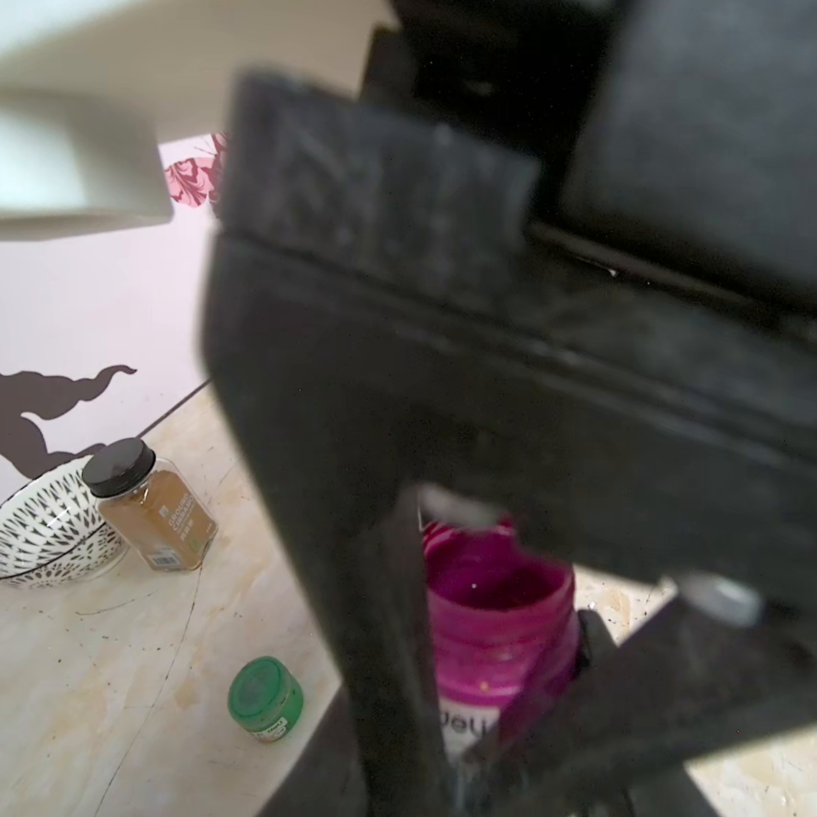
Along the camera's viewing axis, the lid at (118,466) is 13.4 inches out.
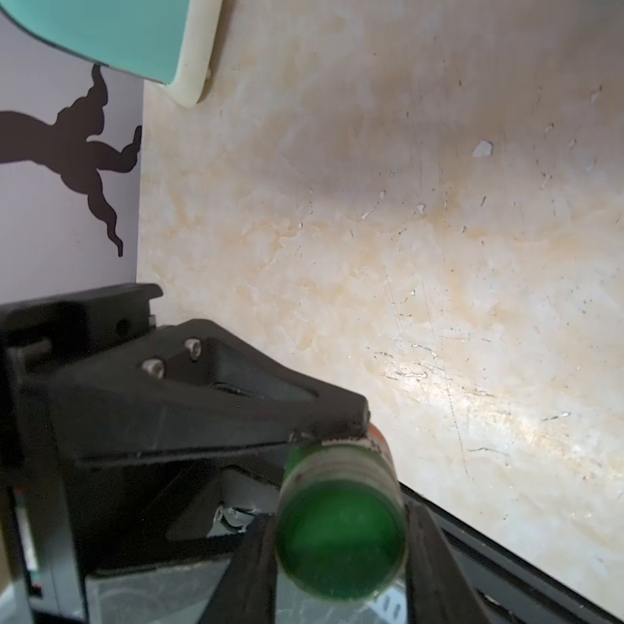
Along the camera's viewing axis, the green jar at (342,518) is 3.4 inches out.
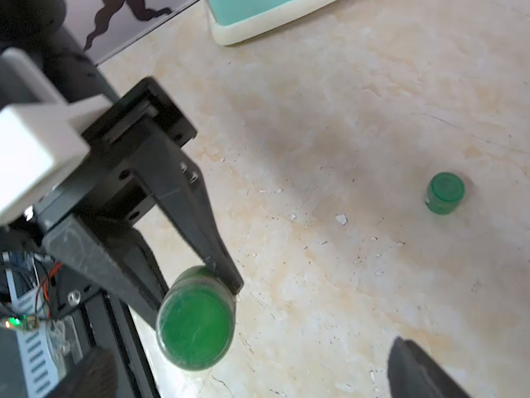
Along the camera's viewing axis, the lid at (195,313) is 6.0 inches out.
